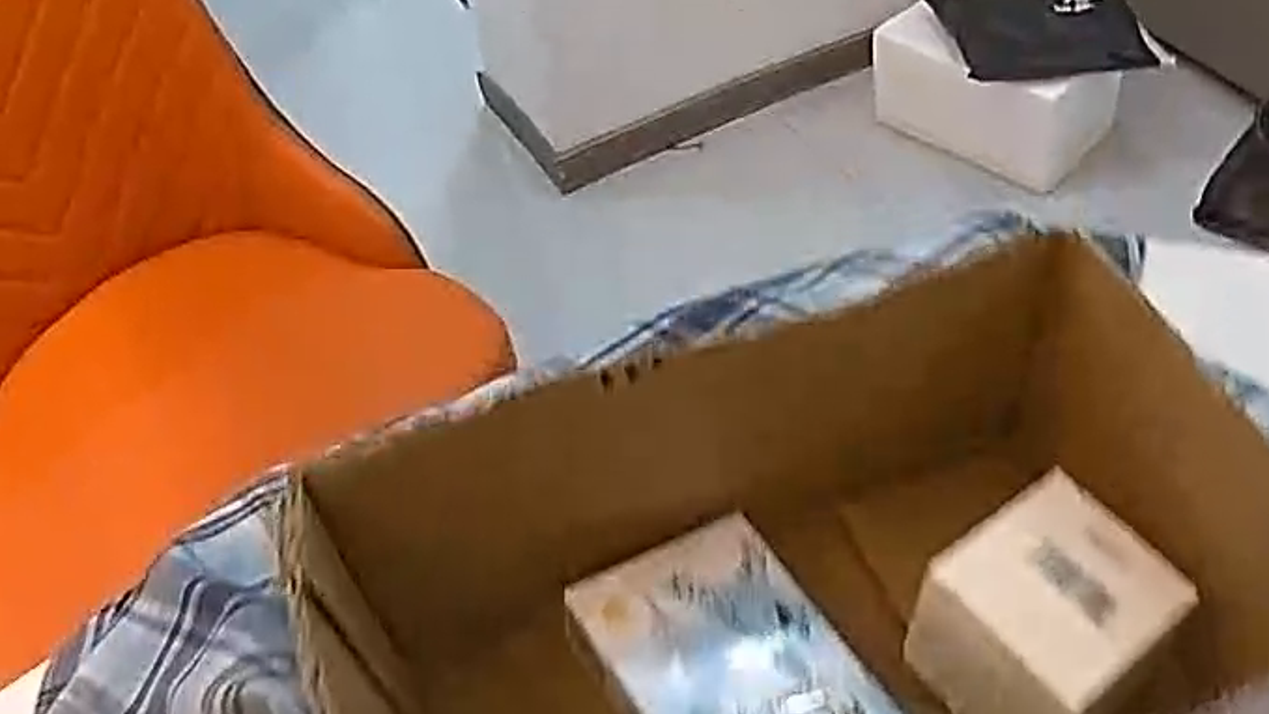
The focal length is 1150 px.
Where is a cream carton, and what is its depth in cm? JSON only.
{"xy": [1049, 612], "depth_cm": 26.8}
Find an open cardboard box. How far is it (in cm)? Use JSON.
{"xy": [507, 556], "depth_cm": 28.9}
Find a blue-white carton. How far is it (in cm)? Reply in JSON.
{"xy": [741, 677], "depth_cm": 28.2}
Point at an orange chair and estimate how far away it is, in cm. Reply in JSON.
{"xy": [58, 238], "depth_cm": 79.7}
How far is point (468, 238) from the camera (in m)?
1.550
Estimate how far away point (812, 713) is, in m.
0.278
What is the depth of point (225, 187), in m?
0.850
